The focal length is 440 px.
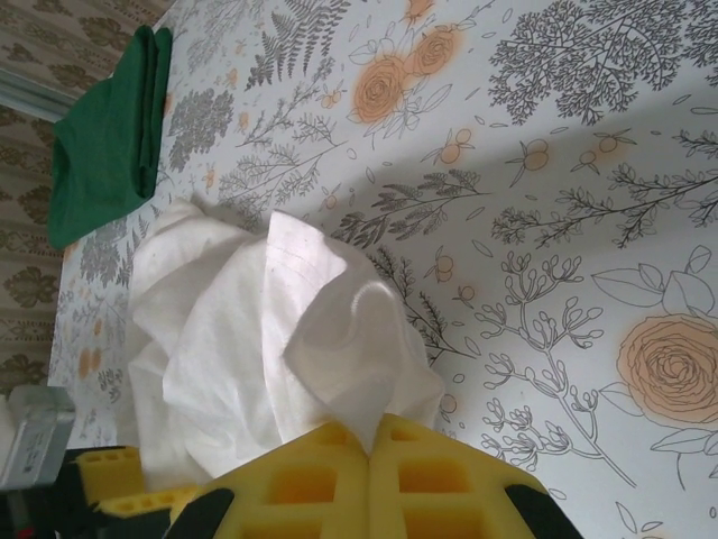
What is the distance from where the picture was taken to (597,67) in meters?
0.192

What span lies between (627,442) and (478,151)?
14.6cm

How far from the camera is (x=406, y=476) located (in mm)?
70

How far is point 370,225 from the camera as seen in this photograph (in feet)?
0.869

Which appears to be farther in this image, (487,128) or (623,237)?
(487,128)

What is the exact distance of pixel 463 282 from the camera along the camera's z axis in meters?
0.218

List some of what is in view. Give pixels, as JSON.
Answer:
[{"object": "white cloth", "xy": [224, 326]}]

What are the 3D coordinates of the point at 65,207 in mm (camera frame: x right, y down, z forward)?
(-437, -91, 639)

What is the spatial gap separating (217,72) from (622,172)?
0.385 m

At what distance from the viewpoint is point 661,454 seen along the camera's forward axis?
0.511ft

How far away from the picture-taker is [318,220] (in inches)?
11.70

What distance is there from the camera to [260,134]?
0.360 m

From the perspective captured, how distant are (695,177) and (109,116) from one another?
2.034 ft

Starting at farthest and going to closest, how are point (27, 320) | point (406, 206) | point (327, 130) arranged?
1. point (27, 320)
2. point (327, 130)
3. point (406, 206)

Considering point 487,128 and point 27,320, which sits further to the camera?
point 27,320

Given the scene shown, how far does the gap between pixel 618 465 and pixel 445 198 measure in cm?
14.2

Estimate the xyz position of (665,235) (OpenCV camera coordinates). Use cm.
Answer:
(11.6, -1.3, 16.5)

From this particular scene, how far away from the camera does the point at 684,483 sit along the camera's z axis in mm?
150
